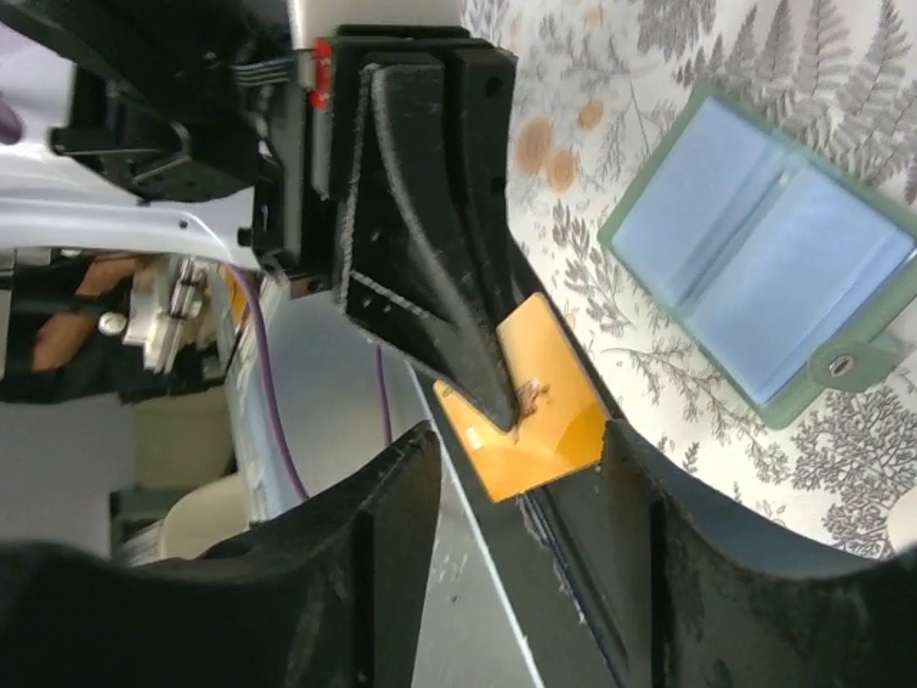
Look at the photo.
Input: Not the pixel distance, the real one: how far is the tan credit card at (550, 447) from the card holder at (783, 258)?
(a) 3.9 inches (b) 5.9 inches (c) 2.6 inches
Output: b
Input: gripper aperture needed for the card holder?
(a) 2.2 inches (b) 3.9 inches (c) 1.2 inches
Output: b
